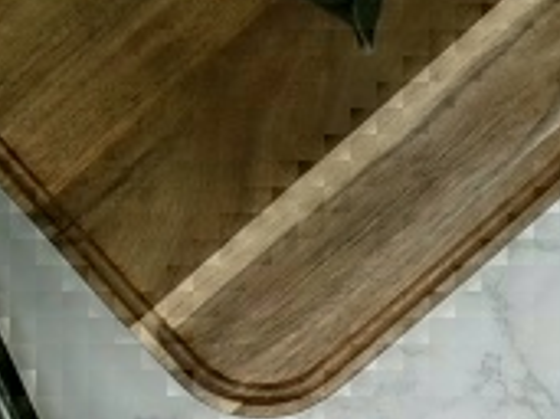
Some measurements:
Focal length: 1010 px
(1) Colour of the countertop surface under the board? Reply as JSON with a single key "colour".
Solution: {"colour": "light grey"}
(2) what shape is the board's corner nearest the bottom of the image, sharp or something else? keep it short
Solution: Rounded
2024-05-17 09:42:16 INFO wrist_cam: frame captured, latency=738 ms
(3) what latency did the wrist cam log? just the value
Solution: 738 ms
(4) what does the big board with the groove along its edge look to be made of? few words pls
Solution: Wood
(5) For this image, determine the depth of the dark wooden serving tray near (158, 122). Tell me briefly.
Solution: 49.7 cm or so.
